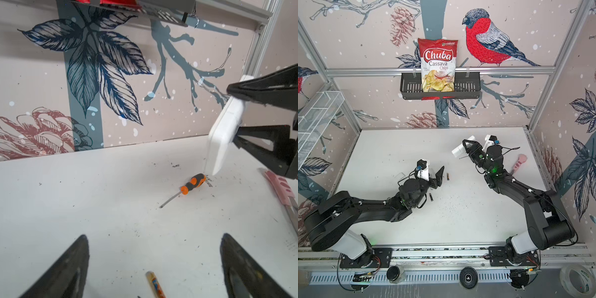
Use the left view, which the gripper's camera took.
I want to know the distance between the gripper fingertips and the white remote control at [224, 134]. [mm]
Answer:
Estimated at 99 millimetres.
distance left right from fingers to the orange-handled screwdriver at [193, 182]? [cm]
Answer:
For the orange-handled screwdriver at [193, 182]: 10.0 centimetres right.
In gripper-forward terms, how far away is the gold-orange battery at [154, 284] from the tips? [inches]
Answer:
Approximately 2.6 inches.
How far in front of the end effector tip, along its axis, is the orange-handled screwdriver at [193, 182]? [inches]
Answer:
Approximately 10.3 inches.
